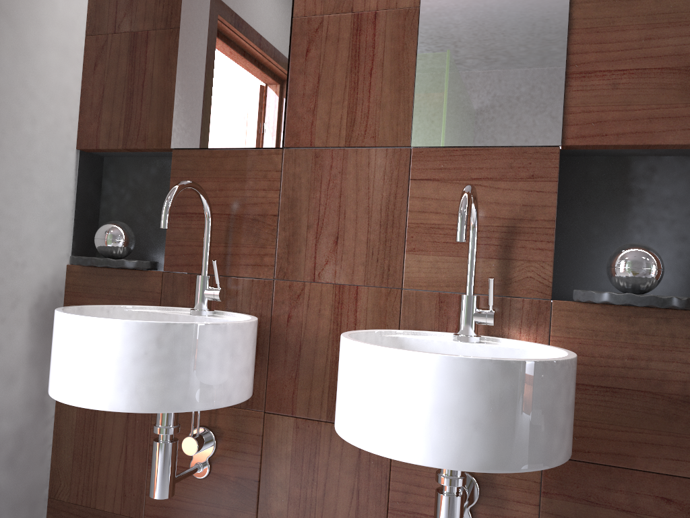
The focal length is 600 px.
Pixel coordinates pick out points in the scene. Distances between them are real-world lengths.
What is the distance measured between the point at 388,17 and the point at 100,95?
0.82m

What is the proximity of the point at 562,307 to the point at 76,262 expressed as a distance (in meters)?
1.16

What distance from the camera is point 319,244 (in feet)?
4.60

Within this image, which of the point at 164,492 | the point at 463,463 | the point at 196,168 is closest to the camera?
the point at 463,463

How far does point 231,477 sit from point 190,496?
13 centimetres

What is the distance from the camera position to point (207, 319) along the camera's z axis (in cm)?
140

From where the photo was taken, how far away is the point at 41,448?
1.59 metres

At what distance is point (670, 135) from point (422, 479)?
87 cm

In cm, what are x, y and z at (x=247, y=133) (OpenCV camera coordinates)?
(-24, -31, 147)

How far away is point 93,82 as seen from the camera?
5.39 feet

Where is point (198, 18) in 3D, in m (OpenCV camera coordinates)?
(-0.38, -0.62, 1.54)

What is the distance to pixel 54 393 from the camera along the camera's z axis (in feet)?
3.74

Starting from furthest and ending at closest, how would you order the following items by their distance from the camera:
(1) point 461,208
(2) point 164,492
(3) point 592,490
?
(2) point 164,492 > (3) point 592,490 > (1) point 461,208

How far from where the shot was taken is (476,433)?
2.86 ft

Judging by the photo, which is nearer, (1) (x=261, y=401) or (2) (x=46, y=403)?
(1) (x=261, y=401)

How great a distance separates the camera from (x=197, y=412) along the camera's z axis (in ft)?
4.86

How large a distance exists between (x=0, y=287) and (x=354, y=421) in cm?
99

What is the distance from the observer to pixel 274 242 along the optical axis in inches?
56.7

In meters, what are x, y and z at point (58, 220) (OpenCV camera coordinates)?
(-0.77, -0.10, 1.60)

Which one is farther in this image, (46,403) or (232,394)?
(46,403)

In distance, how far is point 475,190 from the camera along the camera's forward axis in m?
1.16

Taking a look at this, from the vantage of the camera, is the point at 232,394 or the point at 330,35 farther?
the point at 330,35

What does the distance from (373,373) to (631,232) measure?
28.1 inches
